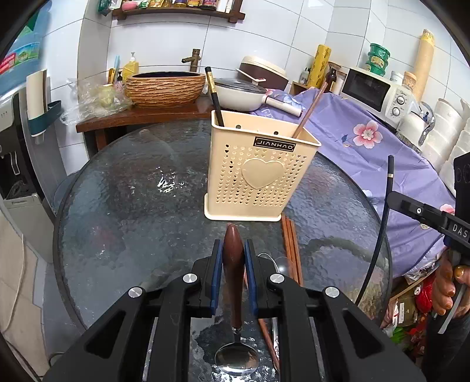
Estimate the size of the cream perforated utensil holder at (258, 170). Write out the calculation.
Physical size ≈ 16.7 cm
Edge pixels: (258, 220), (267, 117)
Size in pixels = sqrt((267 - 258)^2 + (220 - 117)^2) = 103 px
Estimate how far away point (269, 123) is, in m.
0.252
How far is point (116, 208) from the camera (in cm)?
26.5
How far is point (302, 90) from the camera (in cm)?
107.1
